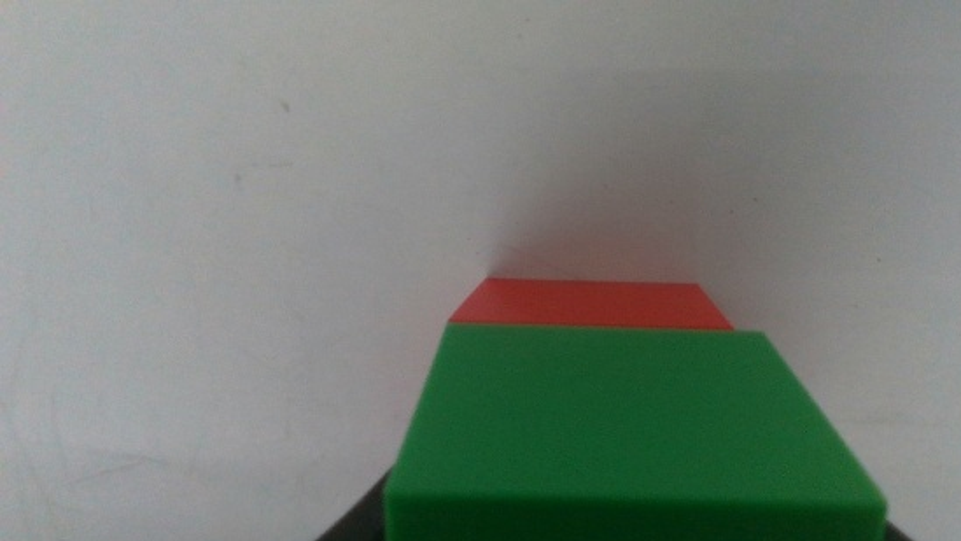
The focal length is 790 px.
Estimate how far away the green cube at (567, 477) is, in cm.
9.4
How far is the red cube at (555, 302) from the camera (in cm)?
16.1
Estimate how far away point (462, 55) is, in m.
0.162
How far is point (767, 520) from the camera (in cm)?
9.1
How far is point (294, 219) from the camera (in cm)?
17.2
